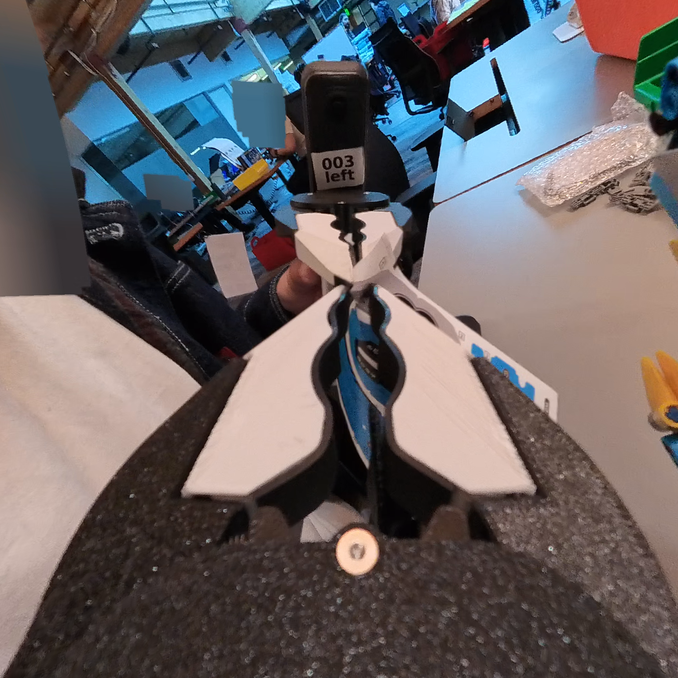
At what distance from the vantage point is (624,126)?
41.2 centimetres

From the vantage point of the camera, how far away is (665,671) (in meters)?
0.043

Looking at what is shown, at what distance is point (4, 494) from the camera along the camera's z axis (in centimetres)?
17.4

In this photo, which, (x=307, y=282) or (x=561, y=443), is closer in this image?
(x=561, y=443)

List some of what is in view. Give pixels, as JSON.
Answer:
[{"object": "white sticker sheet", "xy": [511, 377]}]

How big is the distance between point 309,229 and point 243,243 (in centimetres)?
259.5

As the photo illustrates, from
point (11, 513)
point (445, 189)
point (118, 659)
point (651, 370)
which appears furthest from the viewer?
point (445, 189)

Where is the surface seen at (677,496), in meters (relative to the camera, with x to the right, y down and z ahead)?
(0.195, 0.090, 0.196)

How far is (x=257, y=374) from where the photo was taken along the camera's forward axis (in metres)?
0.092

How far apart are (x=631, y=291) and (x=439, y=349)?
311mm

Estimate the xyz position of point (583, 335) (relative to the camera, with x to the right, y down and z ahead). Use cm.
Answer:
(21.5, -0.4, 29.7)

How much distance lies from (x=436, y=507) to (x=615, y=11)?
863 millimetres

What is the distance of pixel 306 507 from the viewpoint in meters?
0.076

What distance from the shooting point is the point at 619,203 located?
375 mm

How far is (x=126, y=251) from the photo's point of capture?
335 millimetres

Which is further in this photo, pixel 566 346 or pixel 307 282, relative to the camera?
pixel 566 346

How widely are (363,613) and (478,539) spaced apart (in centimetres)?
2.5

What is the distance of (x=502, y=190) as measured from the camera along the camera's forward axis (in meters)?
0.549
